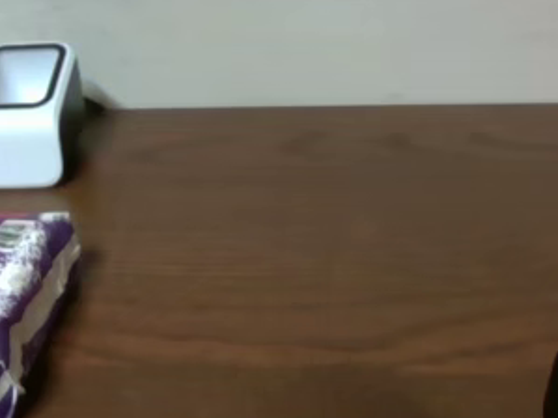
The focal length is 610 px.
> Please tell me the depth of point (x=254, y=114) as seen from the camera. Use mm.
597 mm.
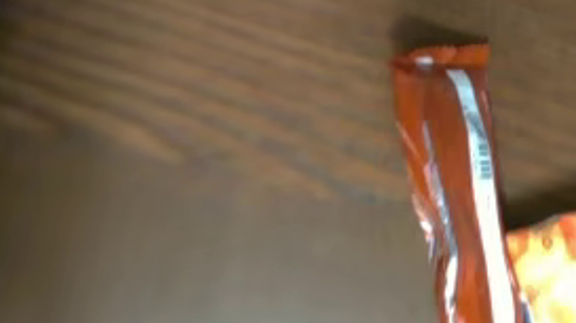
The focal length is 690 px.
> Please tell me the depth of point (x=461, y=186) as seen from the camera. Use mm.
293 mm.
